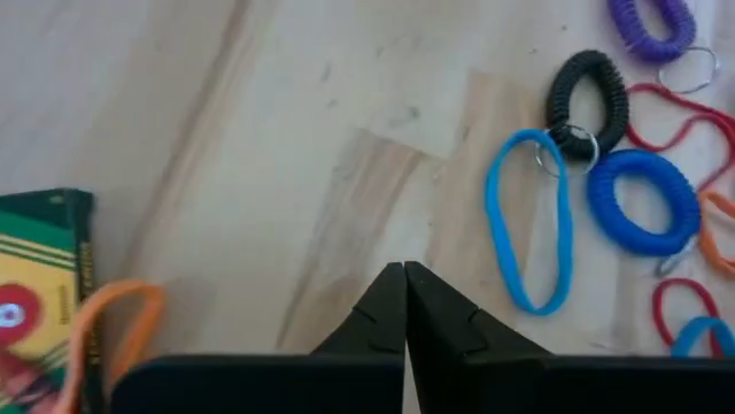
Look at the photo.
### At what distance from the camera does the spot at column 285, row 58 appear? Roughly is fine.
15 centimetres.

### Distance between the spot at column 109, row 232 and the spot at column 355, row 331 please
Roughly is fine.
10 centimetres.

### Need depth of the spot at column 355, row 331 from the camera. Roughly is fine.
6 centimetres.

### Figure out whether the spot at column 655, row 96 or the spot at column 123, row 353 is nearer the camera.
The spot at column 123, row 353.

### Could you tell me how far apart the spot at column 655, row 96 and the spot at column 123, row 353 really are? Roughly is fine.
26 centimetres.

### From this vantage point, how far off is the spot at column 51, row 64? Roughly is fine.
13 centimetres.

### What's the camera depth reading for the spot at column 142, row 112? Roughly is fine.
13 centimetres.

